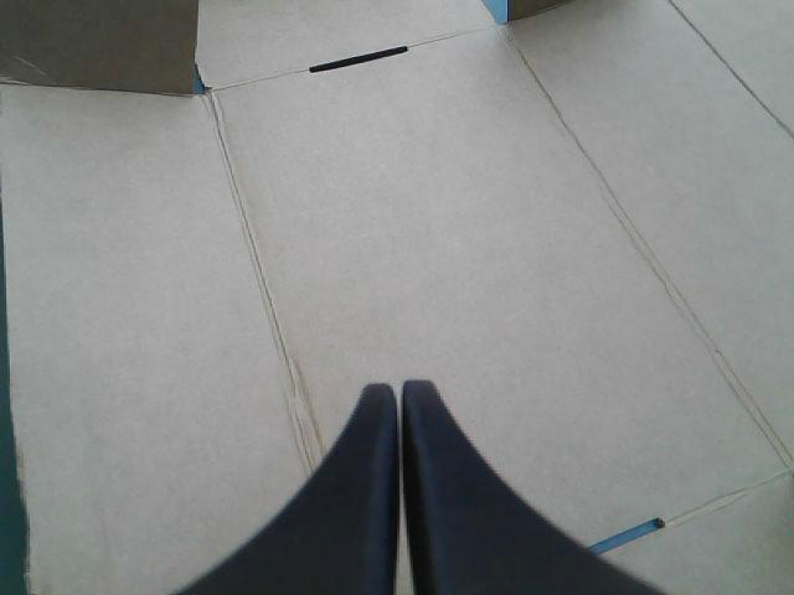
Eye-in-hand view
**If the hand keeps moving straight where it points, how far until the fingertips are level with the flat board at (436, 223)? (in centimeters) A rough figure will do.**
26

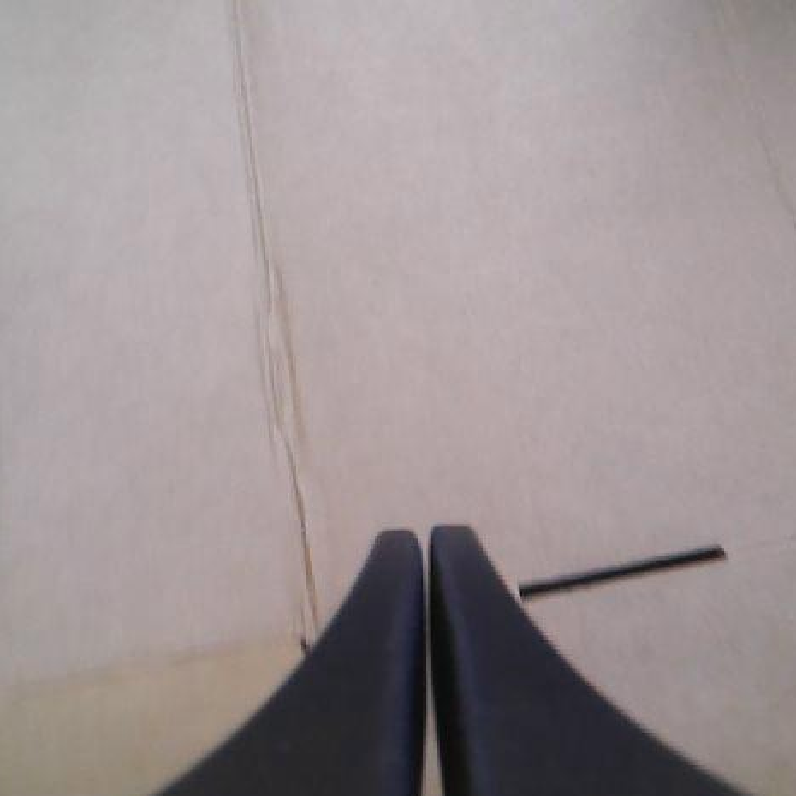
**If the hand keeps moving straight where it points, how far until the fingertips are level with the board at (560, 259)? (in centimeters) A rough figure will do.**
21

